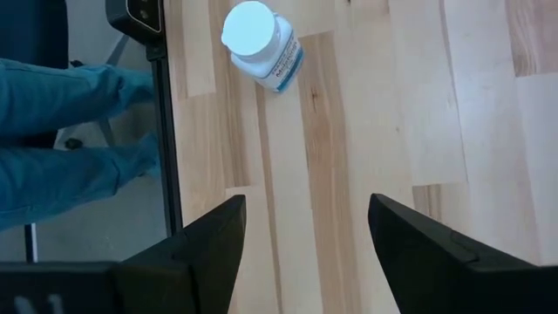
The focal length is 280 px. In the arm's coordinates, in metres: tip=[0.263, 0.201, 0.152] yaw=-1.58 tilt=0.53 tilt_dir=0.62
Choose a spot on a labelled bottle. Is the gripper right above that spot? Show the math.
Labelled bottle: pixel (260, 44)
Where the gripper would land: (351, 190)
Error right in the picture: about -0.051 m
Error up in the picture: about 0.104 m
Picture right, in the arm's axes = (cos(yaw), sin(yaw)) = (cos(-1.58), sin(-1.58)) = (-0.009, -1.000)
Picture up, in the arm's axes = (-sin(yaw), cos(yaw)) = (1.000, -0.009)
Move = error right * picture right + error up * picture up = -0.051 * (-0.009, -1.000) + 0.104 * (1.000, -0.009) = (0.104, 0.050) m
Target = tip + move = (0.263, 0.201) + (0.104, 0.050) = (0.367, 0.251) m
Distance to move = sqrt(0.104^2 + 0.050^2) = 0.115 m
Lined up (within 0.02 m)? 0.115 >= 0.02, so no
